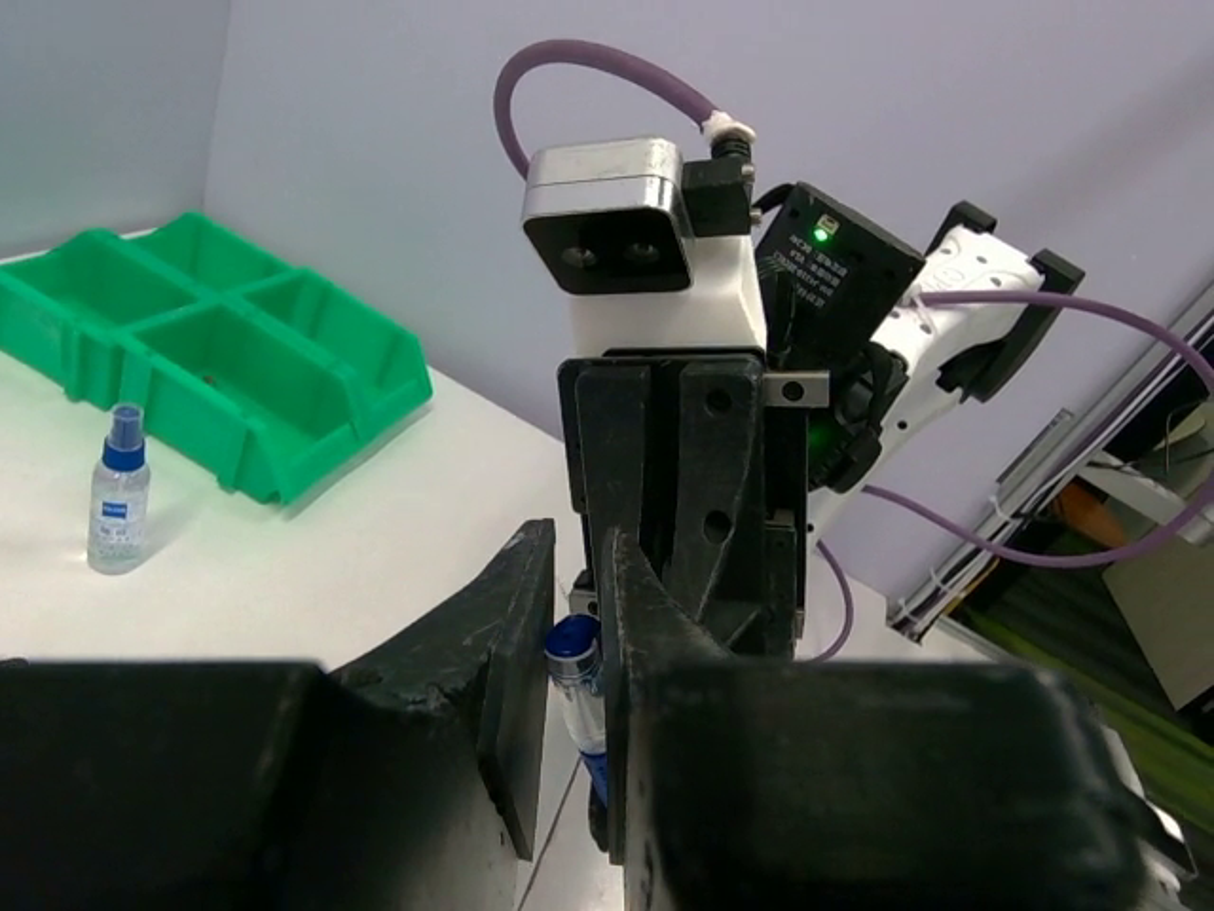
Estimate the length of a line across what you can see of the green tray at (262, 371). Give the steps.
Real size ≈ 33.5 cm
Edges: (50, 252), (372, 439)
Size in the image = √((372 - 50)² + (439 - 252)²) = 372 px
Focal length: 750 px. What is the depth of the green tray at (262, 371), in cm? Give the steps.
Distance = focal length × real size / size in the image = 750 × 33.5 / 372 = 67.5 cm
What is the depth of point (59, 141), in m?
0.71
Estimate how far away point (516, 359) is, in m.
0.89
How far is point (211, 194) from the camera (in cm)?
91.6
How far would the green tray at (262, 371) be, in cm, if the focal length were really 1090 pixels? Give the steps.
Distance = focal length × real size / size in the image = 1090 × 33.5 / 372 = 98.2 cm
